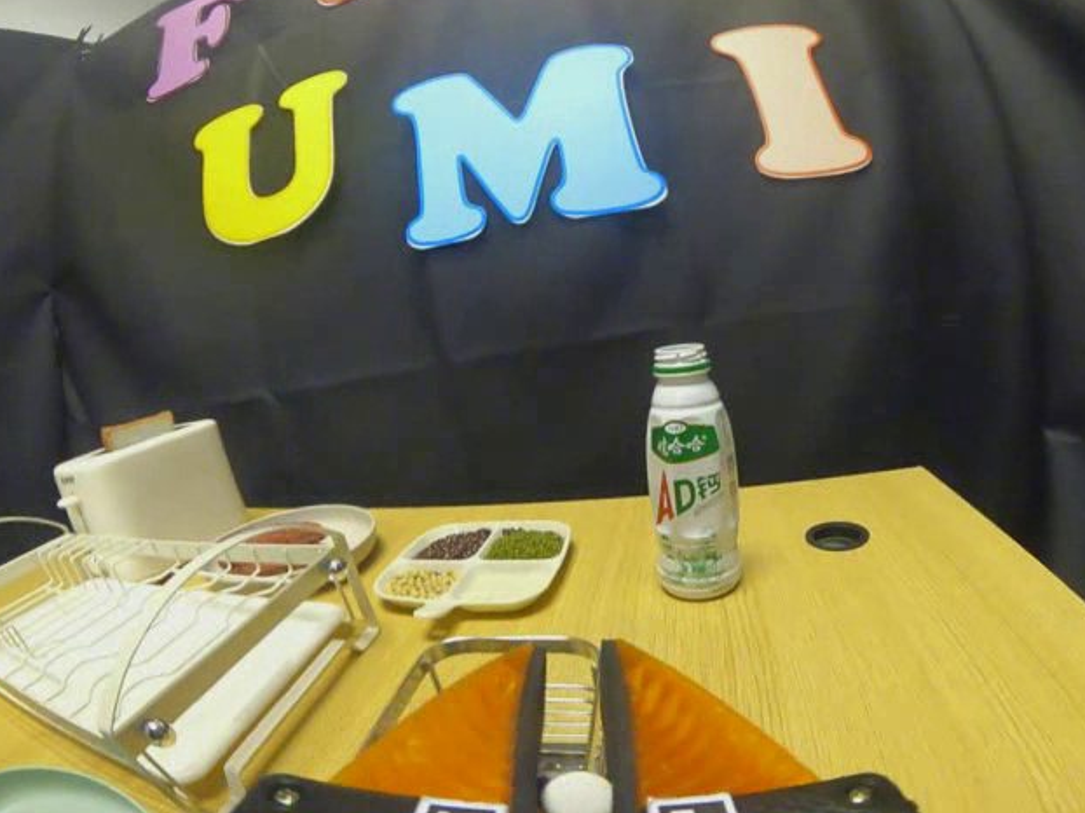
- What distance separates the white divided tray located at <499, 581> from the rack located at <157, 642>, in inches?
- Around 11.4 inches.
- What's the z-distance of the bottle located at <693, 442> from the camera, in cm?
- Around 35.3 centimeters.
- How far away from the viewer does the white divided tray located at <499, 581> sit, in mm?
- Around 427 millimeters.
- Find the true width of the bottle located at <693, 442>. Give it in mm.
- Around 58 millimeters.
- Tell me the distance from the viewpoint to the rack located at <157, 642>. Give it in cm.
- Around 32.4 centimeters.
